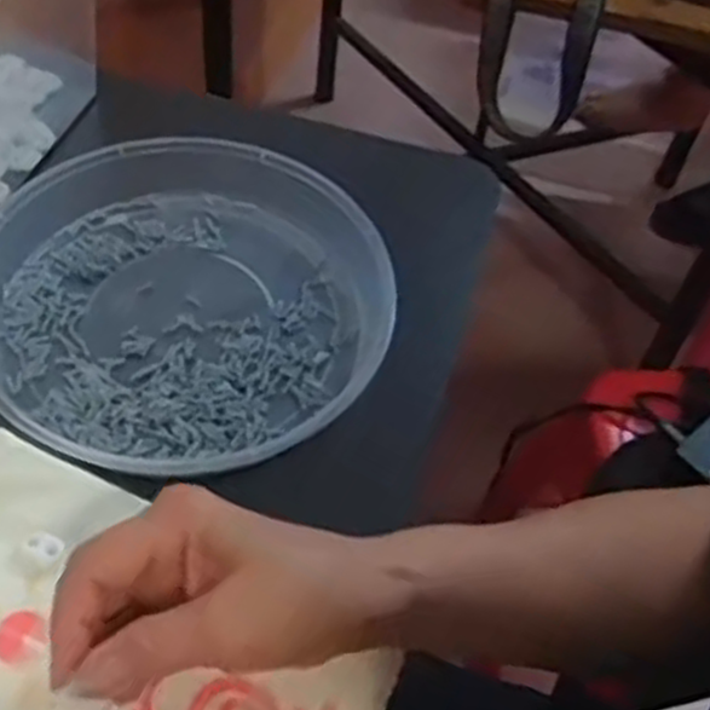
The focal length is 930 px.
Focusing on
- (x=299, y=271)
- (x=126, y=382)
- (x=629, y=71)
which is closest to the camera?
(x=126, y=382)

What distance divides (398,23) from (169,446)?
1854 mm

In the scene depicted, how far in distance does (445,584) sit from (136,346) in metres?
0.228

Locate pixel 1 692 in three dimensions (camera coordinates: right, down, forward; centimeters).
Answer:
(-15.3, 14.5, 40.1)

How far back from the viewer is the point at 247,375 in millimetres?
513

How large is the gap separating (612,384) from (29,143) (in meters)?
0.602

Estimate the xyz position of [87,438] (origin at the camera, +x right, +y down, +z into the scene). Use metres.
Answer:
(-0.139, 0.043, 0.477)

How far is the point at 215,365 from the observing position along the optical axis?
513 mm

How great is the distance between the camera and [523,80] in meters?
2.058

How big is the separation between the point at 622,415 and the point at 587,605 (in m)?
0.467

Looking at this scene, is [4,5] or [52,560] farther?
[4,5]

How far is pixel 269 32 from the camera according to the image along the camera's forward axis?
5.887 feet

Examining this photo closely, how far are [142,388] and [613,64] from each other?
1.613 metres

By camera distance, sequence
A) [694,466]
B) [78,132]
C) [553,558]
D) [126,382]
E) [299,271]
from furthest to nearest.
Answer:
[694,466] > [78,132] > [299,271] > [126,382] > [553,558]

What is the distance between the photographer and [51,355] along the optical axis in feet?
1.667

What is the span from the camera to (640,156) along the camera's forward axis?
6.383 ft

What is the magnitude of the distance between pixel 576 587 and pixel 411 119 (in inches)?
64.82

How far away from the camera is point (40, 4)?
2.016ft

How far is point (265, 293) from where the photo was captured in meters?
0.552

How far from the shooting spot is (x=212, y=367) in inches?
20.16

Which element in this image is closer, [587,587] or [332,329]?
[587,587]

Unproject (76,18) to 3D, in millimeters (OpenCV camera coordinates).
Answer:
(-197, -238, 631)

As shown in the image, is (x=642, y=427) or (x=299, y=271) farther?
(x=642, y=427)
